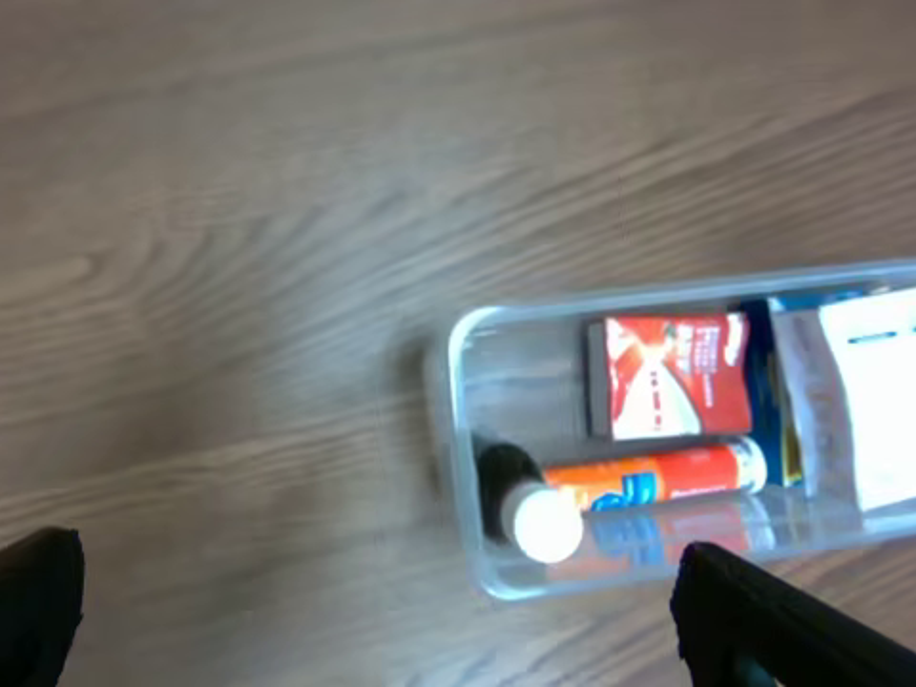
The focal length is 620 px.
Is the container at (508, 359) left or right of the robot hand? Right
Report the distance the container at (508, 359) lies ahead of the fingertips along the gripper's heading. About 267 mm
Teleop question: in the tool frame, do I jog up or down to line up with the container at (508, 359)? Down
